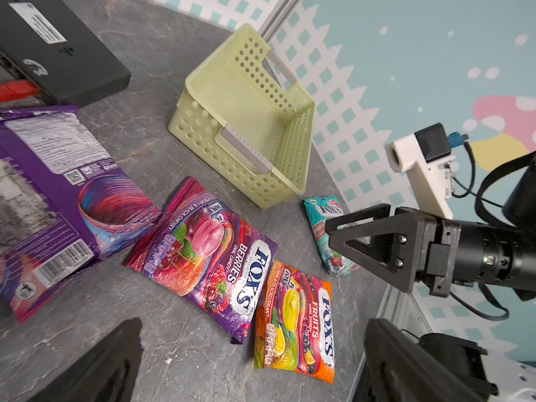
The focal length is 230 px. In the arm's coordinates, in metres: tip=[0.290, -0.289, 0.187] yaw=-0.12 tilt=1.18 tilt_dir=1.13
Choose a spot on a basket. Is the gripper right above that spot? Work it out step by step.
Basket: at (241, 120)
Going straight down, the gripper lands at: (132, 356)
Error right in the picture ≈ 0.100 m
Error up in the picture ≈ 0.367 m
Picture right, in the arm's axes = (cos(yaw), sin(yaw)) = (cos(-0.12), sin(-0.12)) = (0.993, -0.120)
Picture up, in the arm's axes = (-sin(yaw), cos(yaw)) = (0.120, 0.993)
Move = error right · picture right + error up · picture up = 0.100 · (0.993, -0.120) + 0.367 · (0.120, 0.993) = (0.143, 0.352) m
Goal = tip + move = (0.290, -0.289) + (0.143, 0.352) = (0.433, 0.063) m
Distance to move = √(0.143² + 0.352²) = 0.380 m
Lined up (within 0.02 m)? 0.380 ≥ 0.02, so no
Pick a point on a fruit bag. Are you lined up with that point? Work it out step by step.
Fruit bag: at (204, 254)
Going straight down, the gripper lands at: (132, 356)
Error right in the picture ≈ 0.047 m
Error up in the picture ≈ 0.093 m
Picture right, in the arm's axes = (cos(yaw), sin(yaw)) = (cos(-0.12), sin(-0.12)) = (0.993, -0.120)
Picture up, in the arm's axes = (-sin(yaw), cos(yaw)) = (0.120, 0.993)
Move = error right · picture right + error up · picture up = 0.047 · (0.993, -0.120) + 0.093 · (0.120, 0.993) = (0.058, 0.087) m
Goal = tip + move = (0.290, -0.289) + (0.058, 0.087) = (0.348, -0.202) m
Distance to move = √(0.058² + 0.087²) = 0.105 m
Lined up (within 0.02 m)? 0.105 ≥ 0.02, so no
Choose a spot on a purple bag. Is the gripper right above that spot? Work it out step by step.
Purple bag: at (21, 186)
Going straight down, the gripper lands at: (132, 356)
Error right in the picture ≈ -0.120 m
Error up in the picture ≈ 0.102 m
Picture right, in the arm's axes = (cos(yaw), sin(yaw)) = (cos(-0.12), sin(-0.12)) = (0.993, -0.120)
Picture up, in the arm's axes = (-sin(yaw), cos(yaw)) = (0.120, 0.993)
Move = error right · picture right + error up · picture up = -0.120 · (0.993, -0.120) + 0.102 · (0.120, 0.993) = (-0.107, 0.116) m
Goal = tip + move = (0.290, -0.289) + (-0.107, 0.116) = (0.183, -0.173) m
Distance to move = √((-0.107)² + 0.116²) = 0.158 m
Lined up (within 0.02 m)? 0.158 ≥ 0.02, so no
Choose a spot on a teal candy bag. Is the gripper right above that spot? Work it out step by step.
Teal candy bag: at (322, 207)
Going straight down, the gripper lands at: (132, 356)
Error right in the picture ≈ 0.300 m
Error up in the picture ≈ 0.251 m
Picture right, in the arm's axes = (cos(yaw), sin(yaw)) = (cos(-0.12), sin(-0.12)) = (0.993, -0.120)
Picture up, in the arm's axes = (-sin(yaw), cos(yaw)) = (0.120, 0.993)
Move = error right · picture right + error up · picture up = 0.300 · (0.993, -0.120) + 0.251 · (0.120, 0.993) = (0.328, 0.213) m
Goal = tip + move = (0.290, -0.289) + (0.328, 0.213) = (0.618, -0.076) m
Distance to move = √(0.328² + 0.213²) = 0.391 m
Lined up (within 0.02 m)? 0.391 ≥ 0.02, so no
